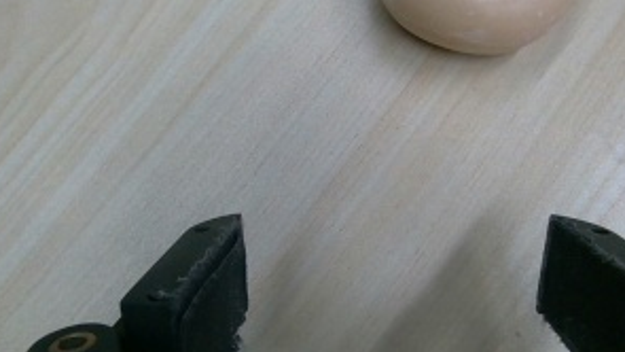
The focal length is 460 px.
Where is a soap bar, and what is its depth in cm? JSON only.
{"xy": [479, 7], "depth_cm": 11.1}
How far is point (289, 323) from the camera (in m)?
0.120
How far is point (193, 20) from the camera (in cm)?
13.5
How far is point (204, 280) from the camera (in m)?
0.074
